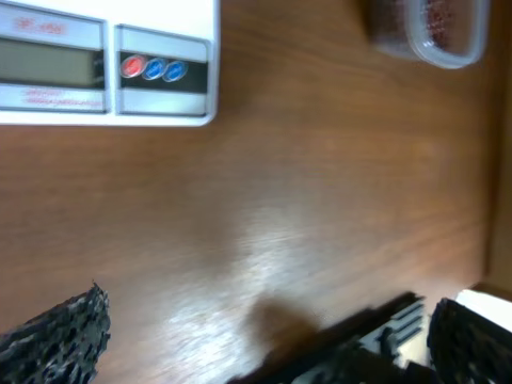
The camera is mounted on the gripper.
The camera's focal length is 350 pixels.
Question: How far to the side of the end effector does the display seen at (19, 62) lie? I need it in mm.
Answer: 142 millimeters left

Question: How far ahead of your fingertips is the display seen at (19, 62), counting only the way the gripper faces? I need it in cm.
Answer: 13.2 centimeters

